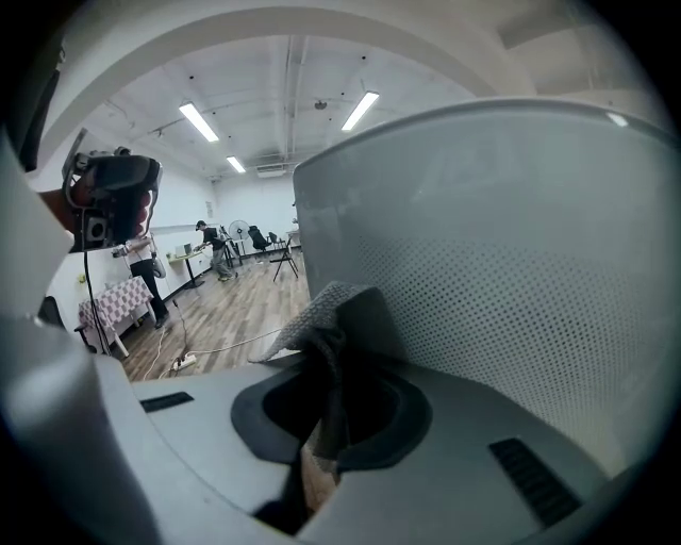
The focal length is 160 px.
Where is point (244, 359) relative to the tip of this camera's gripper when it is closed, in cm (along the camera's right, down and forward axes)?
(-80.7, 70.2, 107.3)

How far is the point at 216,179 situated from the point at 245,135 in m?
2.583

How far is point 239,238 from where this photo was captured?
17.128 feet

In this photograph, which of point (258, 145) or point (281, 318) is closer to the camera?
point (281, 318)

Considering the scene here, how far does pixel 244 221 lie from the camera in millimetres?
5173

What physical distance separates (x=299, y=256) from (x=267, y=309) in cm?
304.4

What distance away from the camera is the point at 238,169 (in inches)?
148.73

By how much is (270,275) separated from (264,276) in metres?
0.154

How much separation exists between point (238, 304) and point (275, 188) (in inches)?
184.65

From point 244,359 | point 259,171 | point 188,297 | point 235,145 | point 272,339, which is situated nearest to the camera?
point 244,359

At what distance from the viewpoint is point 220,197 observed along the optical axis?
190.13 inches

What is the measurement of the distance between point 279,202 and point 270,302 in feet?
14.801

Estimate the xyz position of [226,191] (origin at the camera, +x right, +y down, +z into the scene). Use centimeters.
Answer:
(-408.0, -292.5, 481.2)

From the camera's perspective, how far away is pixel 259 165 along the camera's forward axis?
4485 millimetres

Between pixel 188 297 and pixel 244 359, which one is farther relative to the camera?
pixel 188 297

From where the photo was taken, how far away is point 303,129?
3401 millimetres

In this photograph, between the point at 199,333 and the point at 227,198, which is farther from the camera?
the point at 227,198

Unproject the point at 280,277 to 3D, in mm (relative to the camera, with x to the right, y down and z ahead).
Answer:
(-1205, 115, 3226)

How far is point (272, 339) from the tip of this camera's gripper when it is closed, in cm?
158.2

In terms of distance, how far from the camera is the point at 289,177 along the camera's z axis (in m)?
5.186

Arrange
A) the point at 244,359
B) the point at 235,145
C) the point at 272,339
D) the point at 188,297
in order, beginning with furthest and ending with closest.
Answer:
the point at 235,145 → the point at 188,297 → the point at 272,339 → the point at 244,359

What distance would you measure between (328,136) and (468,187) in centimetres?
558.8

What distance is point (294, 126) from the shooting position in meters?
3.134

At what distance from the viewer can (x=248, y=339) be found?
1.436 meters

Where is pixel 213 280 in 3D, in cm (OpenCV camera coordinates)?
(-322.3, 22.5, 355.2)

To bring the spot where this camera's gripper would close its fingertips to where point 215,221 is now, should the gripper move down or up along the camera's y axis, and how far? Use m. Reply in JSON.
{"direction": "up", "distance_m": 1.868}
